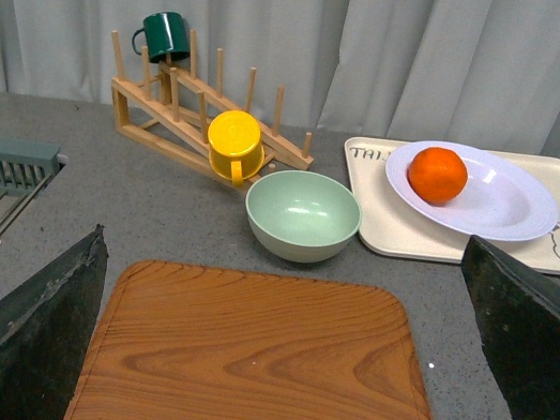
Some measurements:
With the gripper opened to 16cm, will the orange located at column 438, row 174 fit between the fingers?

yes

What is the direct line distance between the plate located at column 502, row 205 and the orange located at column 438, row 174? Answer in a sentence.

The 3D distance between the plate located at column 502, row 205 and the orange located at column 438, row 174 comes to 14.1cm.

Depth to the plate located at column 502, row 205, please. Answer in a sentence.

The distance from the camera to the plate located at column 502, row 205 is 62.7cm.

